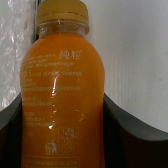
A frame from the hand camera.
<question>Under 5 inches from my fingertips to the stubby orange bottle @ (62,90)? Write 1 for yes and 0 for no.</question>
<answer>1</answer>
